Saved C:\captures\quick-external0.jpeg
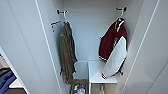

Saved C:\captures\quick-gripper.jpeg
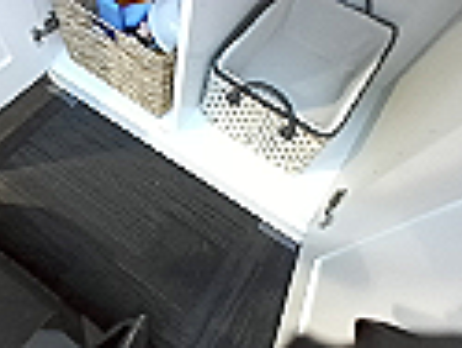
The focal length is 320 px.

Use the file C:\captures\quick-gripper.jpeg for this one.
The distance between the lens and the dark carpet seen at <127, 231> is 76.4 cm.
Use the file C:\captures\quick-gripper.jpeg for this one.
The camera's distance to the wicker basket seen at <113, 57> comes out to 70.2 cm.
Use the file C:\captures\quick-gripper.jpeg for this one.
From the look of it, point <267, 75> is 87.3 cm from the camera.
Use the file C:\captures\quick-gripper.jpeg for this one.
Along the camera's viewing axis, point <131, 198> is 79.9 cm out.
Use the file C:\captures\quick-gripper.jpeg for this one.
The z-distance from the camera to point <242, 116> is 73.3 cm.
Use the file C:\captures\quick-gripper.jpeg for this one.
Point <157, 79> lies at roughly 67.4 cm from the camera.
